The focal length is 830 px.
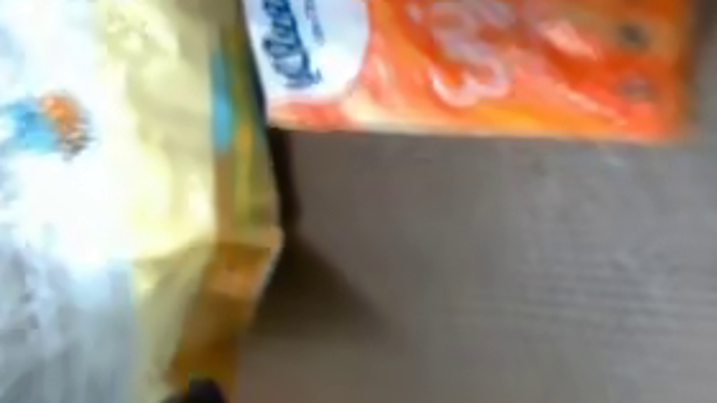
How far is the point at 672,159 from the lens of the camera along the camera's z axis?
0.148 m

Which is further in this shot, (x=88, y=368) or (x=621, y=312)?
(x=88, y=368)

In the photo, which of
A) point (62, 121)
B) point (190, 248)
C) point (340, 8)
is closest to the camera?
point (340, 8)

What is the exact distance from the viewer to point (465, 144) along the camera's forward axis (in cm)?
16.6

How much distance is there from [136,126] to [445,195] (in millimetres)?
61

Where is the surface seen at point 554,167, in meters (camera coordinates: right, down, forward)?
(0.039, -0.007, 0.160)

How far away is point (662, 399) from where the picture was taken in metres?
0.176

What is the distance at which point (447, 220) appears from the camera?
177mm

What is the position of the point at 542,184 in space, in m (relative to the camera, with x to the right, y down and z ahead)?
(0.037, -0.003, 0.163)

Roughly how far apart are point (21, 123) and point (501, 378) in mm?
113

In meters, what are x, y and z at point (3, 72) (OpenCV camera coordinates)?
(-0.061, -0.023, 0.156)

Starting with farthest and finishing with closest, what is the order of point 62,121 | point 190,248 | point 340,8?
point 190,248
point 62,121
point 340,8

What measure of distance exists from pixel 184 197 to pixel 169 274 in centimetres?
1.9

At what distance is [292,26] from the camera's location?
5.41 inches

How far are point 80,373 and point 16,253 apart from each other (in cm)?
3.0

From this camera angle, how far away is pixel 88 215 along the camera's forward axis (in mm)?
175

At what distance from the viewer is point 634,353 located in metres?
0.173

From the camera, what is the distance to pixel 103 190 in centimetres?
17.1

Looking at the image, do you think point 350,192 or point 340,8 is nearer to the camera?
point 340,8

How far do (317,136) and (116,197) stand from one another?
4.1cm

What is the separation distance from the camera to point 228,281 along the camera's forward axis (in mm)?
190

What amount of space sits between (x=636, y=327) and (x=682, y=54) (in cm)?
7.5

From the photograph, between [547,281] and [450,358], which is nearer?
[547,281]
